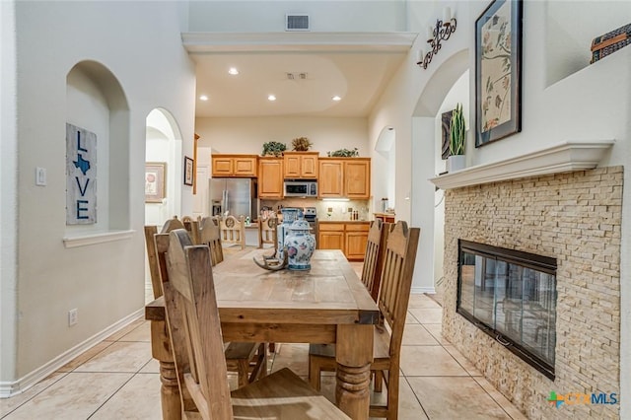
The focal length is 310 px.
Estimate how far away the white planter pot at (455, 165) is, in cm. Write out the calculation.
Edge pixels: (446, 163), (465, 163)
True size: about 15.7 cm
Size in pixels = 465 - 446 = 19 px
Distance from the camera = focal length * true size / size in pixels = 310 * 15.7 / 19 = 256.2 cm
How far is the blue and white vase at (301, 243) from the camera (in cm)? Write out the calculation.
Edge pixels: (299, 216), (299, 270)
True size: about 28.9 cm
Size in pixels = 270 - 216 = 54 px
Distance from the camera = focal length * true size / size in pixels = 310 * 28.9 / 54 = 165.9 cm
